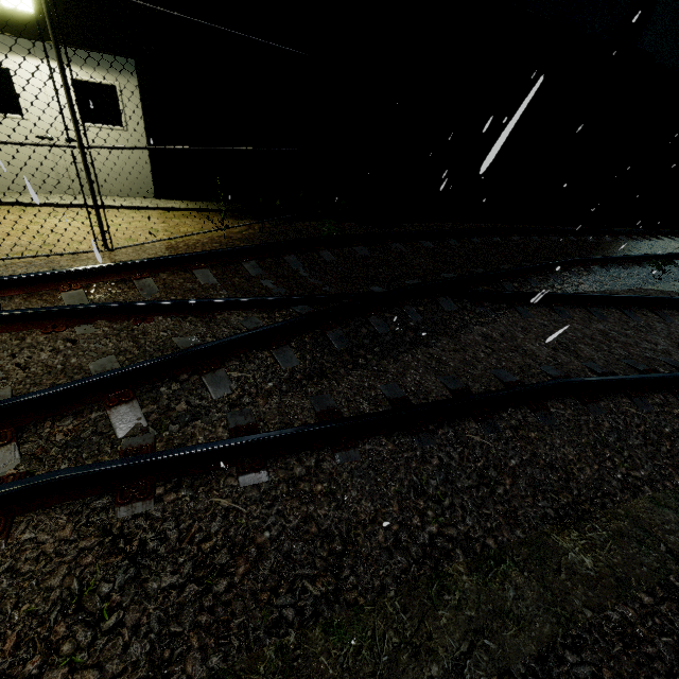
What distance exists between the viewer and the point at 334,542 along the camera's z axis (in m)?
2.27

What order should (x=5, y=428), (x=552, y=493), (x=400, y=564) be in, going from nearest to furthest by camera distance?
(x=400, y=564) → (x=5, y=428) → (x=552, y=493)

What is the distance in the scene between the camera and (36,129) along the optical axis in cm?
634

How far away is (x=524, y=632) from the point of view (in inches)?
82.6

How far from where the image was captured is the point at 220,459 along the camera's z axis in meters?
2.47

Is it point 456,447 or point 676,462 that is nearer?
point 456,447

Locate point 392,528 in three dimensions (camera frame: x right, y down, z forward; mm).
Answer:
(372, 1341, 2404)

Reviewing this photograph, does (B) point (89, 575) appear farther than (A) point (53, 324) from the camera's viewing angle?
No

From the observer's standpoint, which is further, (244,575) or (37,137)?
(37,137)

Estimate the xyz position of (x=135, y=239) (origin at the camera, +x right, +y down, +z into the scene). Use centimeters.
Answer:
(-360, -177, 598)

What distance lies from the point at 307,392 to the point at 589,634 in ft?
8.44

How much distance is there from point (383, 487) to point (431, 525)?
419 mm

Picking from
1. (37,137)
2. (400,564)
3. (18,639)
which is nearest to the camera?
(18,639)

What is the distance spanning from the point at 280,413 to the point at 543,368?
332cm

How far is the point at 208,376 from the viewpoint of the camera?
3.11 m

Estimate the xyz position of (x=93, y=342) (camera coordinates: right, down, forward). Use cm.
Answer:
(-243, 3, 336)

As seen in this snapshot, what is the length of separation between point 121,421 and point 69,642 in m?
1.33

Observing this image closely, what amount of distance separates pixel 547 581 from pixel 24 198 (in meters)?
9.65

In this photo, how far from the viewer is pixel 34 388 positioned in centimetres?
278

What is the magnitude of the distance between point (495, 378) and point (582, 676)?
253 centimetres

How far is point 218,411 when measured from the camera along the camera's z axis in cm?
291

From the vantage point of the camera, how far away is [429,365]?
13.0ft

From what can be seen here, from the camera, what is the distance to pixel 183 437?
2664 millimetres
